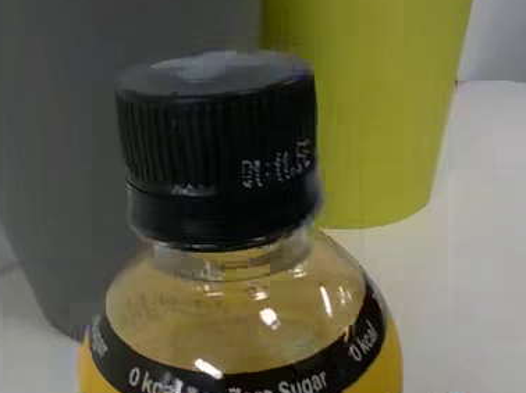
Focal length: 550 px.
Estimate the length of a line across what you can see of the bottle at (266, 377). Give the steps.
Physical size ~ 5.7 cm
Endpoints: (81, 377), (401, 377)
Size in pixels = 401 - 81 = 320 px
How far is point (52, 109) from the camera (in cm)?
25.9
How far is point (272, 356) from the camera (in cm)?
8.2
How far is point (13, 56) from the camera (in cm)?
24.4
